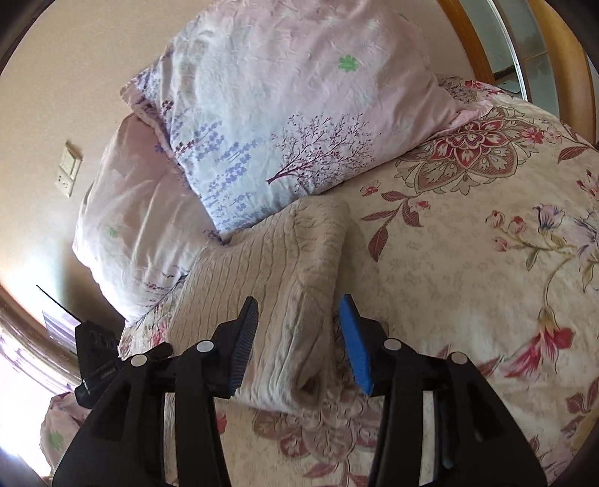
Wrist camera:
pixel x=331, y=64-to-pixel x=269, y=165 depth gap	7.5 centimetres.
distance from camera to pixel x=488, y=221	13.7 centimetres.
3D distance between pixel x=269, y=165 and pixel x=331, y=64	14.5 centimetres.
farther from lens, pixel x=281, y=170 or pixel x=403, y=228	Pixel x=281, y=170.
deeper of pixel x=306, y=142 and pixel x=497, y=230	Pixel x=306, y=142.
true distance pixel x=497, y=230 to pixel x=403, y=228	8.8 centimetres.
